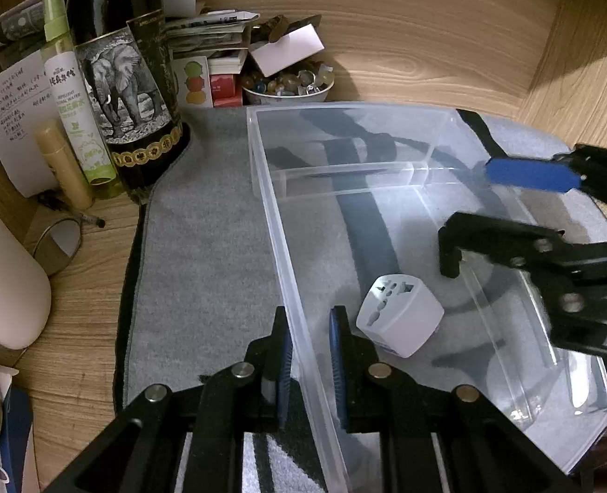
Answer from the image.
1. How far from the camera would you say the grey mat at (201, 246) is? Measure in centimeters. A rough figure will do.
about 20 centimeters
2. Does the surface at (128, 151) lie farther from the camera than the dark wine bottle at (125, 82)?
yes
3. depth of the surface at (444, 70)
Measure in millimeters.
about 348 millimeters
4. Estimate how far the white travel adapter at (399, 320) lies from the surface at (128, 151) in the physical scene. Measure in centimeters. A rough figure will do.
about 22 centimeters
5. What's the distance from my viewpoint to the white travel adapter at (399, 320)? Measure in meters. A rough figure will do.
about 0.13 meters
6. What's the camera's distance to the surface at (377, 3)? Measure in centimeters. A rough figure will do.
about 26 centimeters
